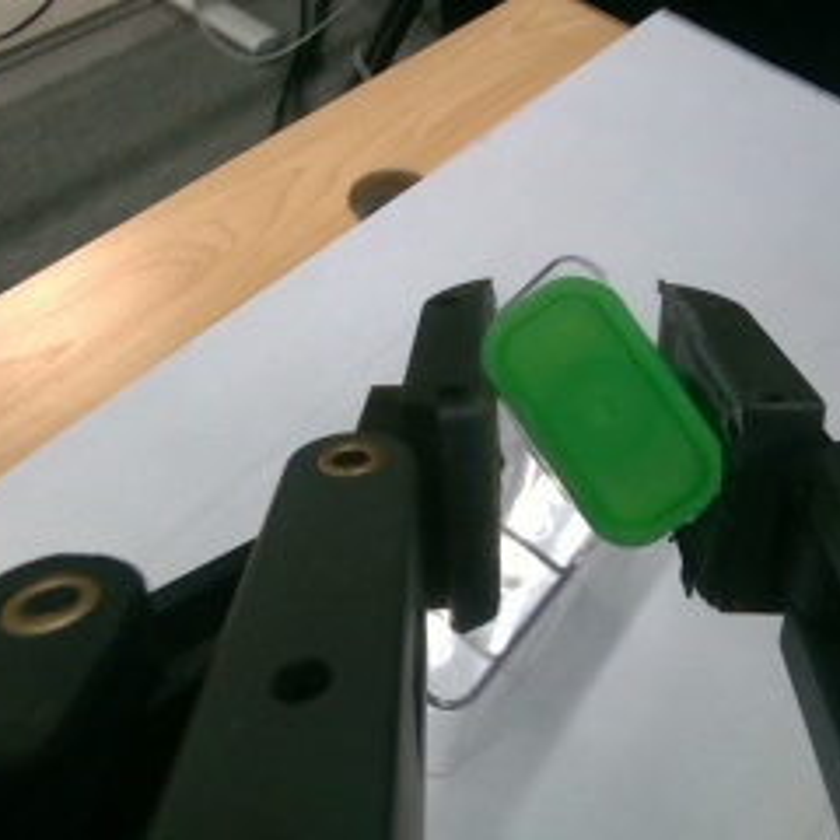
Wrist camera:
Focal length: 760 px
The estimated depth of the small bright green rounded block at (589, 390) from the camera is 3.4 in.
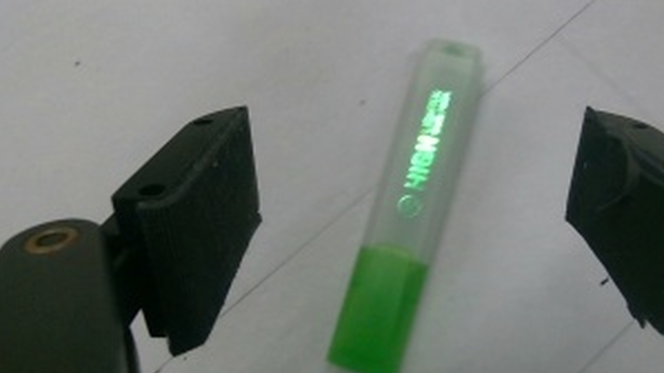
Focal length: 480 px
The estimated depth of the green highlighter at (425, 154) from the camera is 6.7 in.
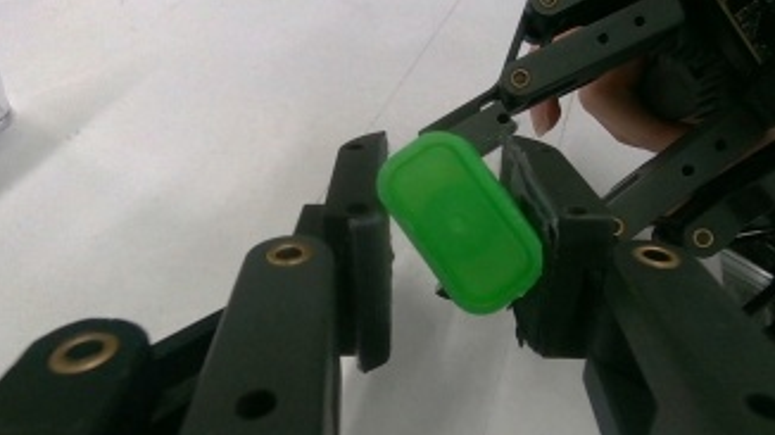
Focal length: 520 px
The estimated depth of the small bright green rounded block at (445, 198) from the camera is 3.4 in.
